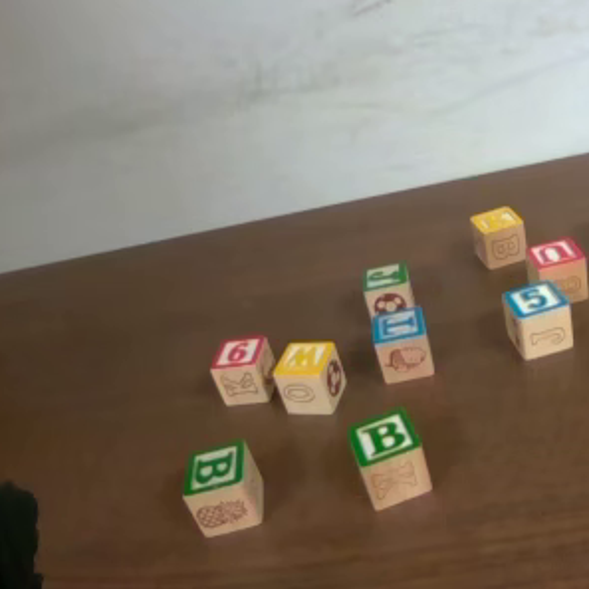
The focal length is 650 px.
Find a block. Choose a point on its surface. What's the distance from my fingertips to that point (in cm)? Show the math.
Where the fingertips would meet: at (346, 513), depth ≈ 9.5 cm
Block: at (387, 453), depth ≈ 29.5 cm
Forward = object depth - fingertip depth = 29.5 - 9.5 = 20.0 cm
Right of the fingertips ≈ 1.7 cm
Down from the fingertips ≈ 4.3 cm
Total distance = sqrt(forward^2 + right^2 + down^2) = sqrt(20.0^2 + 1.7^2 + 4.3^2) = 20.5 cm
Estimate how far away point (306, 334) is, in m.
0.452
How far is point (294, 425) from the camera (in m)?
0.374
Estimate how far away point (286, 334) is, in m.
0.458
